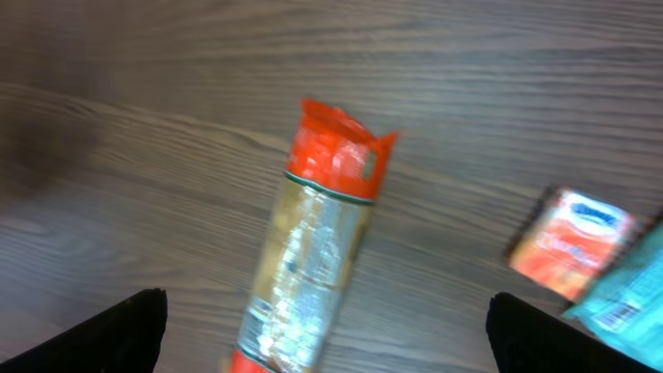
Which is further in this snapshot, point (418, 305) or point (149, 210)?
point (149, 210)

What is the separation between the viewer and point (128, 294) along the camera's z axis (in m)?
0.382

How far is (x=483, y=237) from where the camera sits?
0.936ft

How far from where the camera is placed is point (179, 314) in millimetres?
368

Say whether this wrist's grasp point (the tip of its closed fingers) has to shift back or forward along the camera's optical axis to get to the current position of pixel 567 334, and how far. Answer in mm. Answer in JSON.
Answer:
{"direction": "back", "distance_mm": 28}

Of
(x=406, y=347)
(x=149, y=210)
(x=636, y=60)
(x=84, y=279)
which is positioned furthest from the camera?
(x=84, y=279)

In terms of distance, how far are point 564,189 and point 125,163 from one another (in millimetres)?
415

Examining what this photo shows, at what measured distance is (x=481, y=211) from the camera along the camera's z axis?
28.4 cm

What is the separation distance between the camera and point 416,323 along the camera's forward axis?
30.6 cm

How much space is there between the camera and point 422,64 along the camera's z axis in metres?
0.283

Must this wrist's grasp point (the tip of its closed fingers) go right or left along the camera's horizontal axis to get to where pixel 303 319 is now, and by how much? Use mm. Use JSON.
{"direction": "left", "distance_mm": 23}

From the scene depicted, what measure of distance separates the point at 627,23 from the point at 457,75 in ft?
0.399

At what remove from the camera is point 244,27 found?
317 mm

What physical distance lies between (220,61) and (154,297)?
28.7cm

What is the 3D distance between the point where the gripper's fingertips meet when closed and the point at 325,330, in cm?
22.9

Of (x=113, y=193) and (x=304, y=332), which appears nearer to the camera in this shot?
(x=304, y=332)

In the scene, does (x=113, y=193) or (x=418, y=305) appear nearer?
(x=418, y=305)

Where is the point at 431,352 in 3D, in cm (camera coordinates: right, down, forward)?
(9.4, 15.3, 30.5)

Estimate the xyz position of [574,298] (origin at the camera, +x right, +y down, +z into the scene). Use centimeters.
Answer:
(19.3, 8.9, 26.2)

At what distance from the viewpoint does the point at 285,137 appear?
318 millimetres

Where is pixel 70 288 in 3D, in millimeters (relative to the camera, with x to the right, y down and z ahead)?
(-311, 125, 402)

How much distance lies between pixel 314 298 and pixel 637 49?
31.6 cm

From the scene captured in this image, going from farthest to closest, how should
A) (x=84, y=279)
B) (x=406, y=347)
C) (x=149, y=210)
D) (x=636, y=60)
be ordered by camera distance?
(x=84, y=279), (x=149, y=210), (x=406, y=347), (x=636, y=60)

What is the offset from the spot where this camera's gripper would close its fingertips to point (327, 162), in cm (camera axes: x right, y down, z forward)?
(0.0, -5.3, 17.7)

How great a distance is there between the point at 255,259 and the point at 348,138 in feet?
0.525

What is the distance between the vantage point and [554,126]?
0.265 m

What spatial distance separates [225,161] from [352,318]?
198 millimetres
